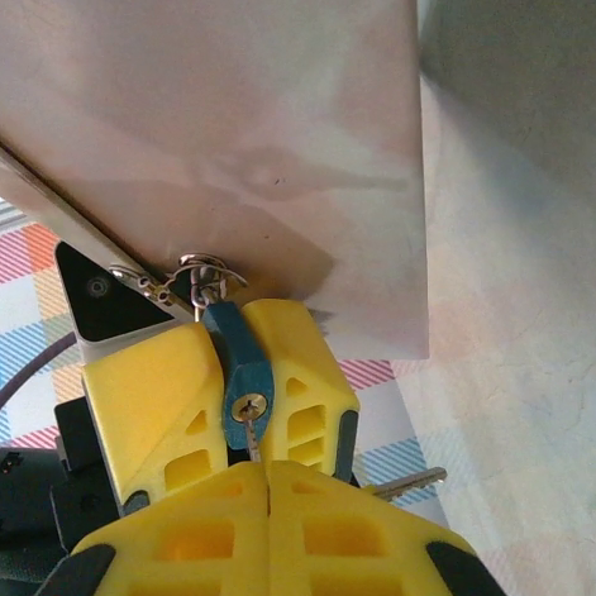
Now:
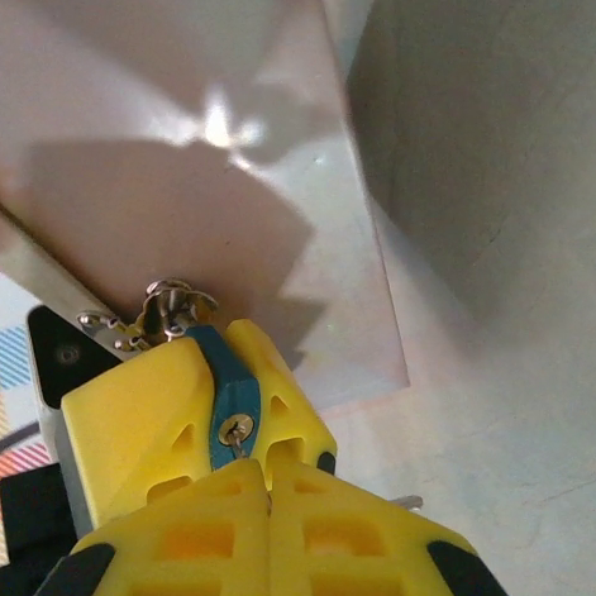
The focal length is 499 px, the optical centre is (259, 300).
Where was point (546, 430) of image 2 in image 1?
[581, 303]
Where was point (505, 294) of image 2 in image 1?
[540, 186]
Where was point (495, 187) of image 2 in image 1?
[525, 90]
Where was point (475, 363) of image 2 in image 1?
[521, 261]
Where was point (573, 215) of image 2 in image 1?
[586, 97]
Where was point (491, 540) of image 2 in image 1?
[547, 431]
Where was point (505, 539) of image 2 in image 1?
[558, 424]
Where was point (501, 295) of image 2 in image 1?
[537, 188]
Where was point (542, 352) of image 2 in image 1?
[573, 230]
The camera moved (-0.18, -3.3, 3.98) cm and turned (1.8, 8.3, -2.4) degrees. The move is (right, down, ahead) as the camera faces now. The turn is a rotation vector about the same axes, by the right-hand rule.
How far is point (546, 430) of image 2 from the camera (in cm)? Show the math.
In image 1: (581, 303)
Lens distortion: small
Without the rotation = (581, 303) rotated by (-1.8, -8.3, 2.4) degrees = (486, 329)
Parallax in y = 329 − 430 = -101 px
Pixels from centre = 329 − 300 = 29 px
Depth = (focal length × move down − pixels from centre × move ahead) / parallax = (499 × (-3.3) − 29 × 3.98) / (-101) = (-1646.7 − 115.42) / (-101) = -1762.12 / (-101) = 17.4 cm
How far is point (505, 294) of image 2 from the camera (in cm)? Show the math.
In image 1: (540, 186)
Lens distortion: small
Without the rotation = (540, 186) rotated by (-1.8, -8.3, 2.4) degrees = (454, 219)
Parallax in y = 219 − 294 = -75 px
Pixels from centre = 219 − 300 = -81 px
Depth = (focal length × move down − pixels from centre × move ahead) / parallax = (499 × (-3.3) − (-81) × 3.98) / (-75) = (-1646.7 − (-322.38)) / (-75) = -1324.32 / (-75) = 17.7 cm
